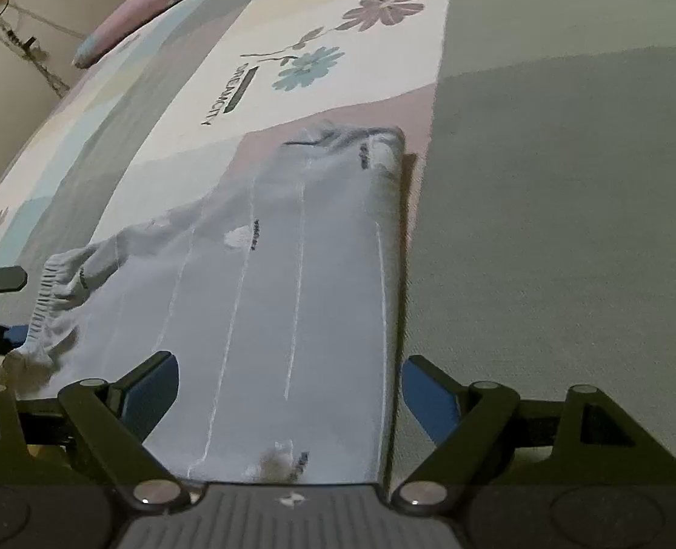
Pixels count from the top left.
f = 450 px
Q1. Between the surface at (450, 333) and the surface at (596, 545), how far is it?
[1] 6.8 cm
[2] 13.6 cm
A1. 2

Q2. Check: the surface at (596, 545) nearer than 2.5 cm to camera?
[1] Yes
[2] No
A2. 2

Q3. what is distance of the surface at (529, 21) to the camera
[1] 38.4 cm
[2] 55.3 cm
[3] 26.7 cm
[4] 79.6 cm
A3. 3

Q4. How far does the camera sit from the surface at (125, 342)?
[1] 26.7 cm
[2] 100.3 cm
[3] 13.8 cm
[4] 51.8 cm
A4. 1

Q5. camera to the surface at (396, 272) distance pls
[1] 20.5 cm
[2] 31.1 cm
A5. 1

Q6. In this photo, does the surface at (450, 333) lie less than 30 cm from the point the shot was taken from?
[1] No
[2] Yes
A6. 2

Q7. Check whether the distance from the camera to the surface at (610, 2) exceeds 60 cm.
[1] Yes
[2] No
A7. 2

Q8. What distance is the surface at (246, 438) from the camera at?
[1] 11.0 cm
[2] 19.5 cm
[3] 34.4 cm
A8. 2

